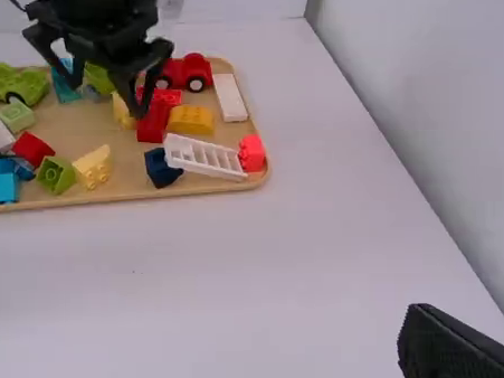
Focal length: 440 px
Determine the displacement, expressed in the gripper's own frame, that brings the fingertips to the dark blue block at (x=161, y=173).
Move 3.6 cm left, 14.3 cm down and 36.7 cm forward.
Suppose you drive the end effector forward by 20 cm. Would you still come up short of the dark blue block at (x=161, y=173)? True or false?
True
